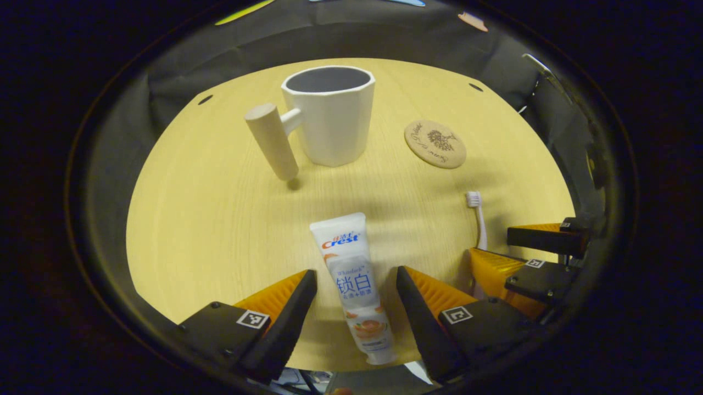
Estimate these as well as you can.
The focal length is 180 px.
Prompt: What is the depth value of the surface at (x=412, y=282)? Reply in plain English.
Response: Measured from the camera, the surface at (x=412, y=282) is 10.5cm away.

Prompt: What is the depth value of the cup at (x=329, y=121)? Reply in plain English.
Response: Measured from the camera, the cup at (x=329, y=121) is 11.4cm away.

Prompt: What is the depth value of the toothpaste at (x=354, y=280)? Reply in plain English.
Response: Measured from the camera, the toothpaste at (x=354, y=280) is 11.9cm away.

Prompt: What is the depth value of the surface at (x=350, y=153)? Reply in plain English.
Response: Measured from the camera, the surface at (x=350, y=153) is 16.0cm away.

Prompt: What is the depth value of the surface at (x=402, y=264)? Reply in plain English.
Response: Measured from the camera, the surface at (x=402, y=264) is 13.1cm away.

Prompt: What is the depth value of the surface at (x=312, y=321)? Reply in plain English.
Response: Measured from the camera, the surface at (x=312, y=321) is 11.1cm away.

